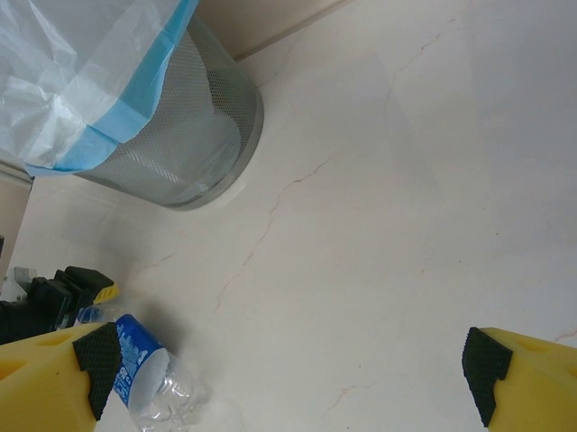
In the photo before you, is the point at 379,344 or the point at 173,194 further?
the point at 173,194

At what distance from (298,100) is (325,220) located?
0.165 meters

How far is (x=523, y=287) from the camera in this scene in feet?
0.817

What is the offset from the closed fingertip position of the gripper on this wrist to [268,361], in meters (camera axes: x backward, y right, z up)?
(-0.239, -0.019, -0.103)

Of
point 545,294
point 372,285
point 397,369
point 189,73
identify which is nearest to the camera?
point 545,294

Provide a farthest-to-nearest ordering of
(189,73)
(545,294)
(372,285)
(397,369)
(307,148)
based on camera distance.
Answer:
(307,148), (189,73), (372,285), (397,369), (545,294)

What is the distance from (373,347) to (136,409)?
0.247m

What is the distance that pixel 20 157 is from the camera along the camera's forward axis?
30.3 centimetres

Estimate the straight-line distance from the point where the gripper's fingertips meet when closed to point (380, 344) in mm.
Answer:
218

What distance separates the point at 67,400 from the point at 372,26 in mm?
447

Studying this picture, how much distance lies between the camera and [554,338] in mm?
231

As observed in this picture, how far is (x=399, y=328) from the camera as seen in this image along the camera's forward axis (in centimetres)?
28.3

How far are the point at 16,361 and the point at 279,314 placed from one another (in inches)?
11.18

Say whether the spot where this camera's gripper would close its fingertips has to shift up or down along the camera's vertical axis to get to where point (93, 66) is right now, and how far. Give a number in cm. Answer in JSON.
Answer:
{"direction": "up", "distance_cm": 13.6}

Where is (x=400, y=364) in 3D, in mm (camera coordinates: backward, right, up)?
(-274, 89, -115)

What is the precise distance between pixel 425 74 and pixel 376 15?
0.117m

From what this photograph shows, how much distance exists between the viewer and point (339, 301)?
0.316 metres

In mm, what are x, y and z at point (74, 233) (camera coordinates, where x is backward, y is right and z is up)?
(-601, -363, -30)

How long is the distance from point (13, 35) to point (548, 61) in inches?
15.49

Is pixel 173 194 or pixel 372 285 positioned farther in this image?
pixel 173 194

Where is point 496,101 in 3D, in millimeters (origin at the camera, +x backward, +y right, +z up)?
(-304, 181, 100)

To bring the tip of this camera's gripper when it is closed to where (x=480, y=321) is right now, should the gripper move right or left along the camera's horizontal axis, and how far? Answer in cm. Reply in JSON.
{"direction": "right", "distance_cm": 14.0}

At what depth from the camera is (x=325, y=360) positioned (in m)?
0.305

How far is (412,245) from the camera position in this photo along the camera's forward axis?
11.81 inches

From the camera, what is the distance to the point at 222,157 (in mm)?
407

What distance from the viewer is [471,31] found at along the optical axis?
1.112 ft

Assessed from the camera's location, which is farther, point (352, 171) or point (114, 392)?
point (114, 392)
